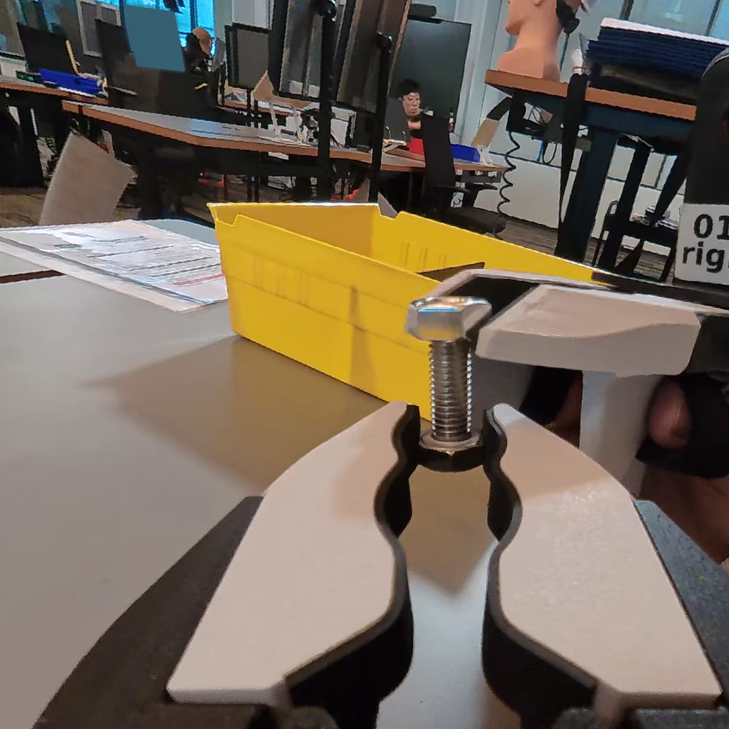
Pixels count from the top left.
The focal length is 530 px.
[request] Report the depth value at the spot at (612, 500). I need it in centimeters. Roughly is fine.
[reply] Approx. 8 centimeters
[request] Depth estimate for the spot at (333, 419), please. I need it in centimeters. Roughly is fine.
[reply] Approx. 37 centimeters
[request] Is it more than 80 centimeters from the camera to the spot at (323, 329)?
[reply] No
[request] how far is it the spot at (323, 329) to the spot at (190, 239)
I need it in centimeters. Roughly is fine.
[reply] Approx. 44 centimeters
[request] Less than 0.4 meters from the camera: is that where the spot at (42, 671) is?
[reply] Yes
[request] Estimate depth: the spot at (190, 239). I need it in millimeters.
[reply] Approx. 785 millimeters
